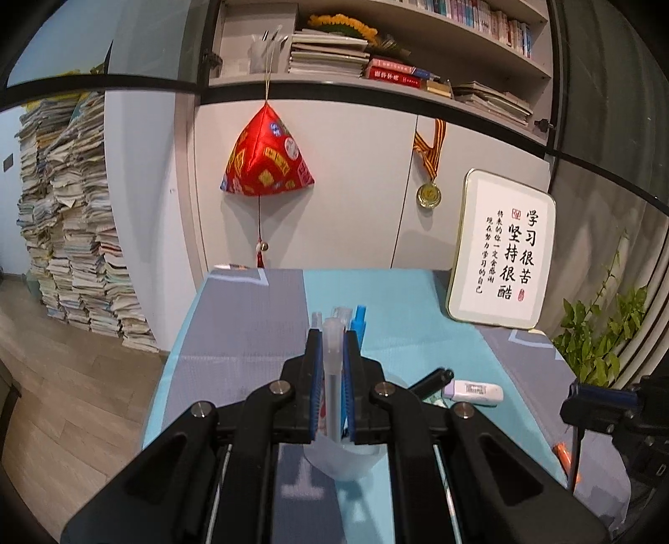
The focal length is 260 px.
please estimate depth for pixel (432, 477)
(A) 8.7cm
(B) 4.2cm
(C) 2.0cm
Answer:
(B) 4.2cm
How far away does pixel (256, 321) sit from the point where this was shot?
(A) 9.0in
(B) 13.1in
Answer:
(B) 13.1in
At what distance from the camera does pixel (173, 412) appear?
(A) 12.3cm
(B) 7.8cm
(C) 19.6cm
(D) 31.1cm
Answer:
(C) 19.6cm
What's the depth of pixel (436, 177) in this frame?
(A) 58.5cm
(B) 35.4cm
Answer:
(A) 58.5cm
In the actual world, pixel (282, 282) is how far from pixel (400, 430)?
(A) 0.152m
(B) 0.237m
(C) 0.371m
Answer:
(C) 0.371m
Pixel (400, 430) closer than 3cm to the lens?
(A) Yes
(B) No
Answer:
(B) No
